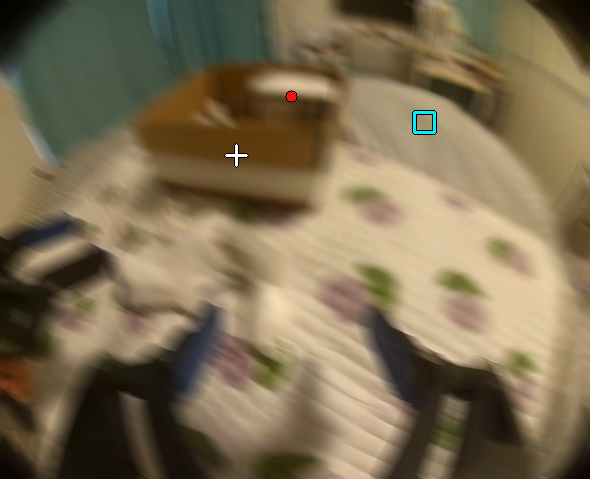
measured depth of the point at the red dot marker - 7.1 in
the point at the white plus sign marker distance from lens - 7.6 in
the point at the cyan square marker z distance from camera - 12.6 in
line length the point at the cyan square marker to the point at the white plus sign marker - 13.8 in
